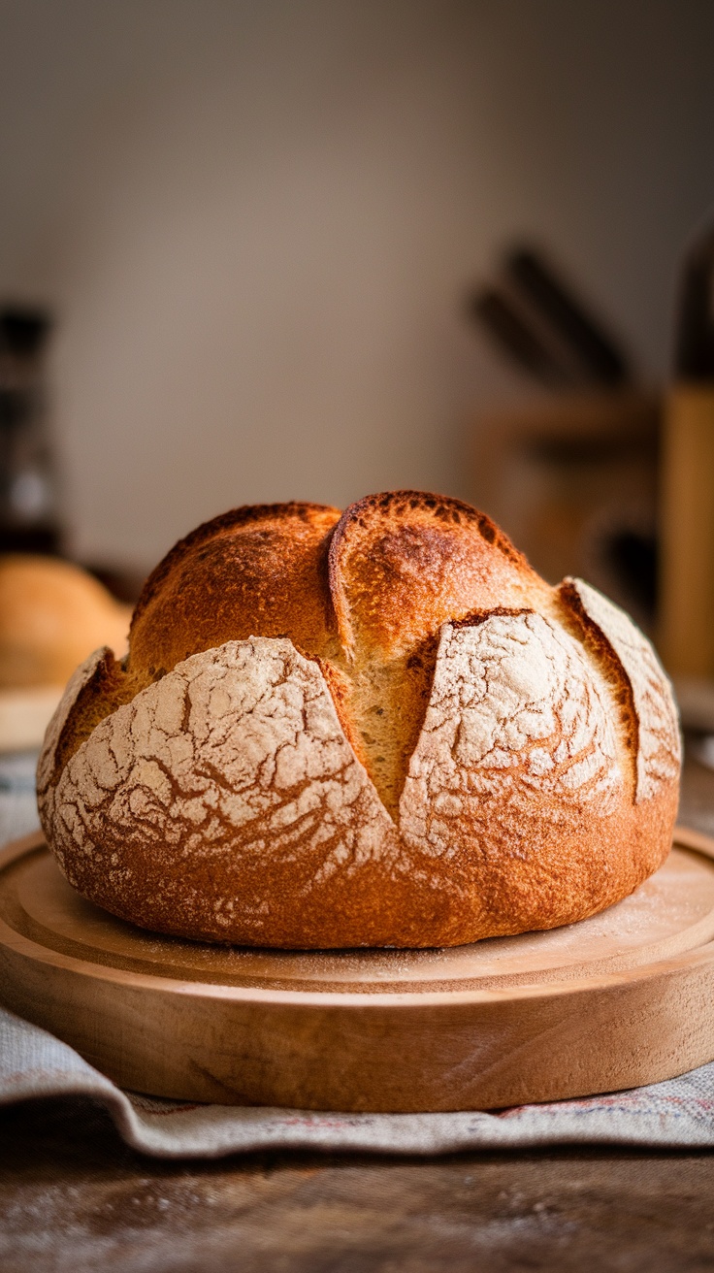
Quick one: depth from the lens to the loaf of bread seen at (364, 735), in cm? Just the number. 62.8
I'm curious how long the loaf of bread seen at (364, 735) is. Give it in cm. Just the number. 22.0
